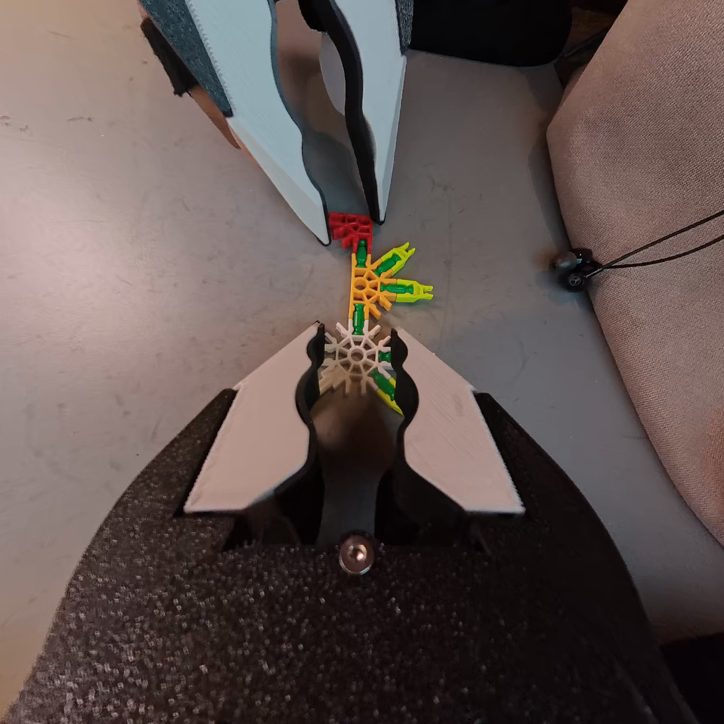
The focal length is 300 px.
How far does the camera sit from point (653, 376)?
0.149m

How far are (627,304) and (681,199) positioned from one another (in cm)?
4.8

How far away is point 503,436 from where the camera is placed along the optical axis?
0.080 meters

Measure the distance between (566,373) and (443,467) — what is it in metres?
0.129

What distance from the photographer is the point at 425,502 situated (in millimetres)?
70

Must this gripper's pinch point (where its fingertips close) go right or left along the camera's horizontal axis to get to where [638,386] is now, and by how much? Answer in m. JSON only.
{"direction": "right", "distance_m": 0.142}

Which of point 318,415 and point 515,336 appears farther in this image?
point 515,336

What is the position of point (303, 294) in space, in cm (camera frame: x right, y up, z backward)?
(-3.0, 3.5, -15.9)

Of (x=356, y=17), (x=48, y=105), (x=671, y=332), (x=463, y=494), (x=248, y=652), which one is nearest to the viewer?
(x=248, y=652)

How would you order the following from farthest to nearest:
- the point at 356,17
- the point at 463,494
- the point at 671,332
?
the point at 671,332, the point at 356,17, the point at 463,494

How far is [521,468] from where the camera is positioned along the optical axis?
72 mm

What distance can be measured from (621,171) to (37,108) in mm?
319

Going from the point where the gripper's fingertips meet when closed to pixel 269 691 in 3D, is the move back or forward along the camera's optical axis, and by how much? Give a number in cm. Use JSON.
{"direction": "back", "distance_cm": 11.4}

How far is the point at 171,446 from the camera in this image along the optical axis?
7.6 cm

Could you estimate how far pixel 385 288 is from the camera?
0.517 ft

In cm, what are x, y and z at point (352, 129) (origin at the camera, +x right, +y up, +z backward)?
(-0.4, 10.7, -14.0)

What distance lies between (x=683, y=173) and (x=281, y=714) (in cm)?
22.0

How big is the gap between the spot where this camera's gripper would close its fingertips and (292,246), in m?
0.063

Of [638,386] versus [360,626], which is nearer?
[360,626]

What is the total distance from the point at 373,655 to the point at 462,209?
20.4cm

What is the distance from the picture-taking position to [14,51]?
0.589 feet

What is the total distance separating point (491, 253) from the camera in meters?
0.178

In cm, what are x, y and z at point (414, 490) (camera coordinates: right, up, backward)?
(1.2, -3.0, -7.2)

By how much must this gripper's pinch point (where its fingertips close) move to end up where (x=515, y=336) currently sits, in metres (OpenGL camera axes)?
(0.084, 0.000, -0.012)

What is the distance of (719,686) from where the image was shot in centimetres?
11.7

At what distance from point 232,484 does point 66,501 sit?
0.110 meters

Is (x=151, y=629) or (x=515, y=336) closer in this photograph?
(x=151, y=629)
